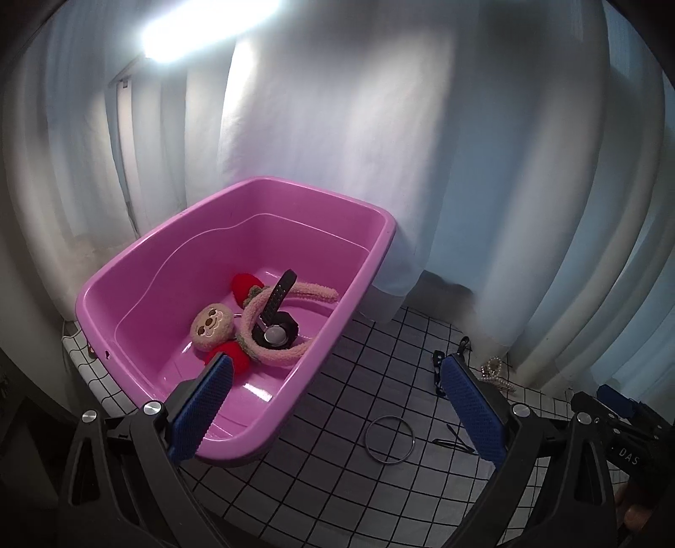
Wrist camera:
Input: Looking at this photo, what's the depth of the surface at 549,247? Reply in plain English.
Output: From the viewpoint of this photo, the surface at 549,247 is 0.230 metres away.
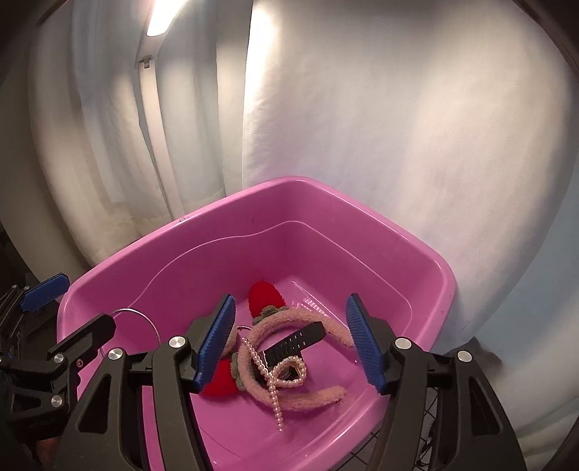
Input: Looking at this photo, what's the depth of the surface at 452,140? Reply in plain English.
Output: From the viewpoint of this photo, the surface at 452,140 is 0.134 metres away.
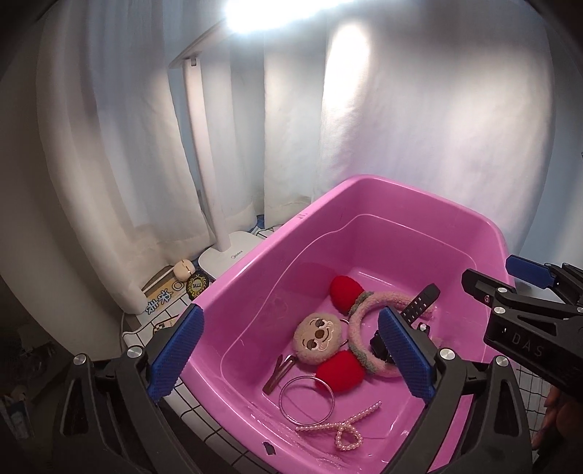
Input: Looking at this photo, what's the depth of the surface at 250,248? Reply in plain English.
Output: From the viewpoint of this photo, the surface at 250,248 is 0.452 metres away.
